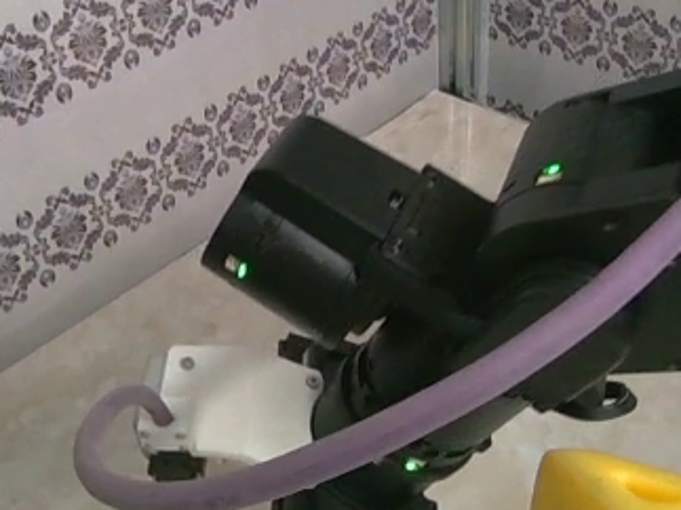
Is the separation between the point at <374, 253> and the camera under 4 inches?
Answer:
No
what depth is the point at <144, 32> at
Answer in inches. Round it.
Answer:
23
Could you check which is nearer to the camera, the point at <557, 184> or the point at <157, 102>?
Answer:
point at <557, 184>
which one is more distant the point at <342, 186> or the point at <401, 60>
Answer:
point at <401, 60>
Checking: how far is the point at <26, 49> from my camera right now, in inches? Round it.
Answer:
21
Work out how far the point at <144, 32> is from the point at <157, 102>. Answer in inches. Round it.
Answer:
2
